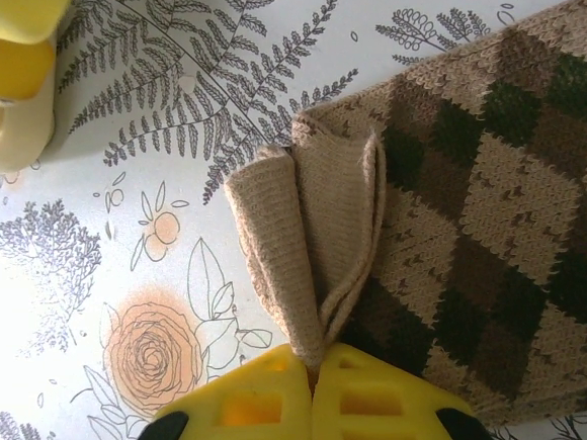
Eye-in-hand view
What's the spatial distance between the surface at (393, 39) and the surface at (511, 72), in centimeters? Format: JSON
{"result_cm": 3.3}
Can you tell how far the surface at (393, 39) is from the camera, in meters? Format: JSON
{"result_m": 0.108}
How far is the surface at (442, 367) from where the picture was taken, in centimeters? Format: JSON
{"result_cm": 9.1}
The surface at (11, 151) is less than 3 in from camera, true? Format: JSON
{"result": false}
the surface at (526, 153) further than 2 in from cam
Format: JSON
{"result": true}
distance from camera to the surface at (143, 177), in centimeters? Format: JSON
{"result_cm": 13.8}
